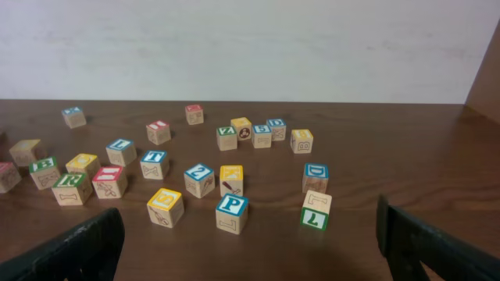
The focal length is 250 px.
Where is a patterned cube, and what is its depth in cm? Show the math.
Location: (198, 176)
Edge pixels: (187, 188), (213, 171)
Size in the image = sqrt((213 - 187)**2 + (188 - 171)**2) = 31 px
Actual size ~ 4.4 cm
Depth = focal length * actual size / size in the image = 250 * 4.4 / 31 = 35.5 cm
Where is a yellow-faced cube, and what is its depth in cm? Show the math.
Location: (301, 139)
Edge pixels: (301, 129), (301, 153)
Size in the image = 153 - 129 = 24 px
Actual size ~ 4.0 cm
Depth = focal length * actual size / size in the image = 250 * 4.0 / 24 = 41.7 cm
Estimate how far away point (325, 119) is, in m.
0.553
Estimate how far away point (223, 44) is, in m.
0.559
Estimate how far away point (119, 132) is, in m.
0.486
